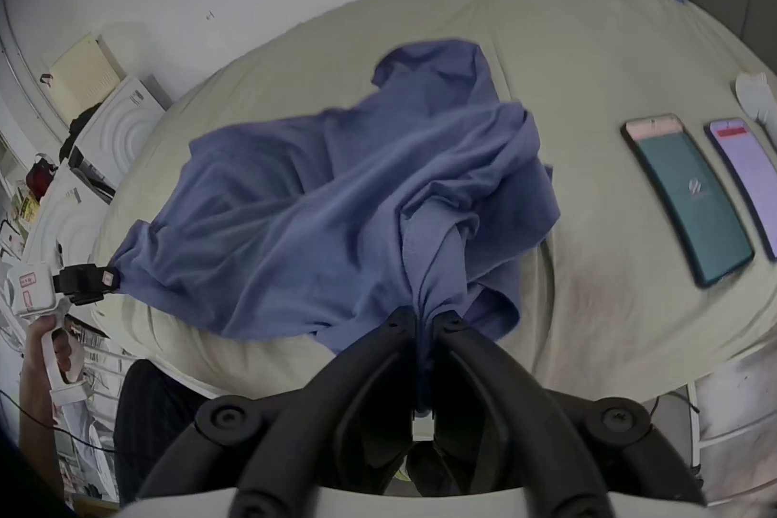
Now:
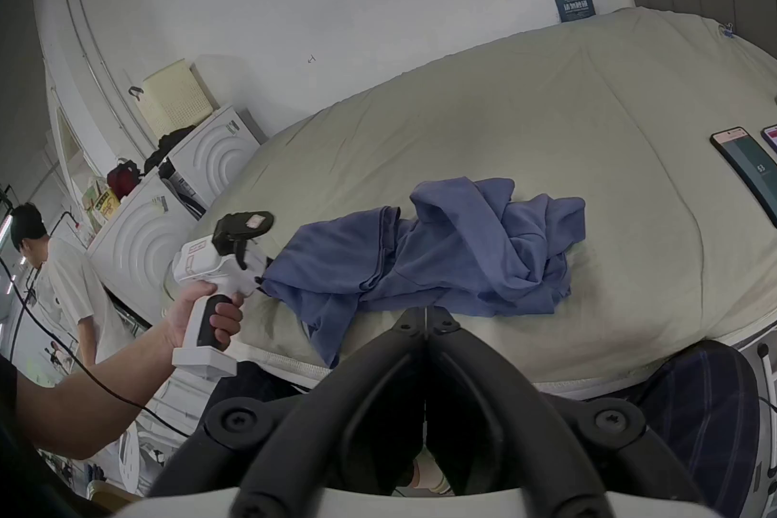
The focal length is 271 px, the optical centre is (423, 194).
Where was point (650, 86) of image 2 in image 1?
[550, 47]
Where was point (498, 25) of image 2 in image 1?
out of view
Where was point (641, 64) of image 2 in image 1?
[550, 18]
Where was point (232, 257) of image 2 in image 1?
moved
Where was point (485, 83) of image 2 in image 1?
[358, 39]
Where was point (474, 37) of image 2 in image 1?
out of view
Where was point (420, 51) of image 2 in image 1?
out of view
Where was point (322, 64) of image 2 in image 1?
[220, 20]
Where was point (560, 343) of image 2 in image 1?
hidden
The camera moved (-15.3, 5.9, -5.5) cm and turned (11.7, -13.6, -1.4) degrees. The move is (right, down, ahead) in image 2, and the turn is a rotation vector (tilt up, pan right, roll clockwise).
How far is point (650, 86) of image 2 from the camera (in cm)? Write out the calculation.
Match in image 1: (550, 47)
Lens distortion: too large to triangulate
Depth ≈ 34.7 cm
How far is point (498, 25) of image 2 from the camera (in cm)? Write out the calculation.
Match in image 1: out of view, so can't triangulate
Depth ≈ 102.5 cm
